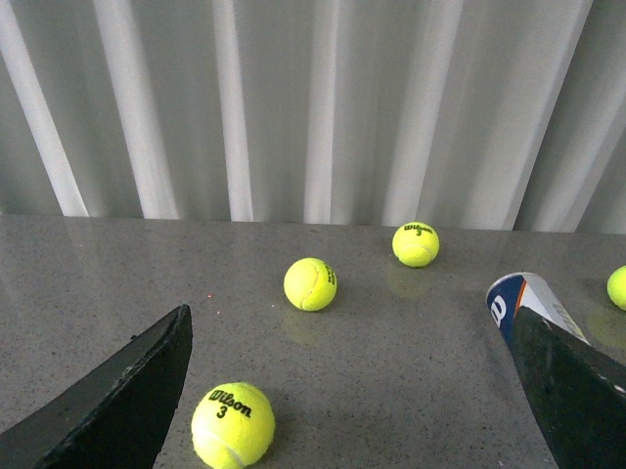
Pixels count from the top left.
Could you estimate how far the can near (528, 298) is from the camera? 37.3 centimeters
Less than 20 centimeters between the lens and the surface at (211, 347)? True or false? False
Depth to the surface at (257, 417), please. 31.4 centimeters
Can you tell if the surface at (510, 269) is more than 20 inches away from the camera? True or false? True
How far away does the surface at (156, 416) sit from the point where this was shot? 8.2 centimeters
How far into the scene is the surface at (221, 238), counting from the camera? 64.9 centimeters
